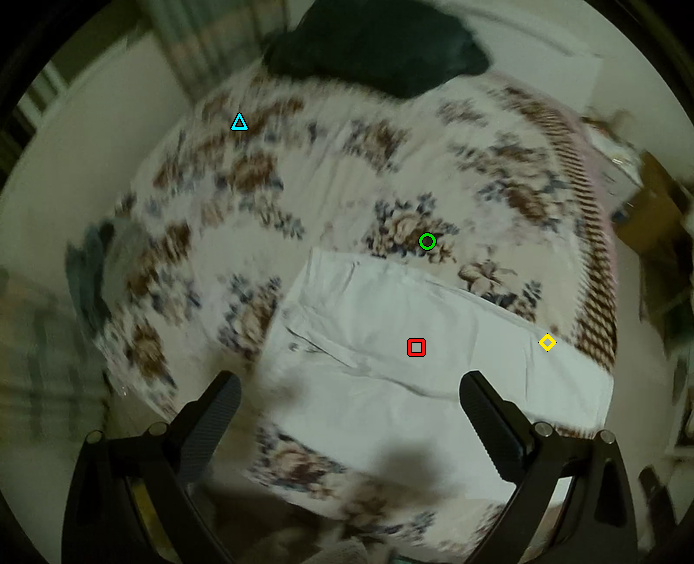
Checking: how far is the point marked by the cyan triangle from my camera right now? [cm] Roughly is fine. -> Approx. 90 centimetres
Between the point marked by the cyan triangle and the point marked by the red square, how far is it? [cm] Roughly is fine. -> Approx. 114 centimetres
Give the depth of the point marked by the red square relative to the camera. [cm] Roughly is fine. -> Approx. 62 centimetres
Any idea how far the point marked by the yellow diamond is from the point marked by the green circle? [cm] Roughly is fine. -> Approx. 45 centimetres
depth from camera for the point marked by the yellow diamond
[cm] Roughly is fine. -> Approx. 59 centimetres
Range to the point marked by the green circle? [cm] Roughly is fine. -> Approx. 71 centimetres
